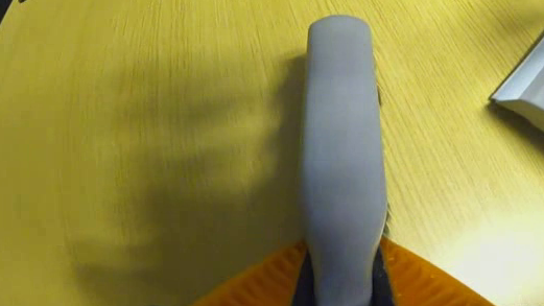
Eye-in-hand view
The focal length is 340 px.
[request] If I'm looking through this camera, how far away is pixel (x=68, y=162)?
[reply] 9 in
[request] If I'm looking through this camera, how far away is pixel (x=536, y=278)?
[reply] 6 in
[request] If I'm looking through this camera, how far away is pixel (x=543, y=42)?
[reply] 7 in
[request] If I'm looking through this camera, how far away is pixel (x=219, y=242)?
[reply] 7 in
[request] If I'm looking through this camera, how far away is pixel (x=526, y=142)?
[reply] 6 in
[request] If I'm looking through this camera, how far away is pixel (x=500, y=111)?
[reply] 7 in
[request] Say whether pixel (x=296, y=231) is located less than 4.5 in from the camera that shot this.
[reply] no
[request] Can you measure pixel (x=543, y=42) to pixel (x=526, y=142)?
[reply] 4 in
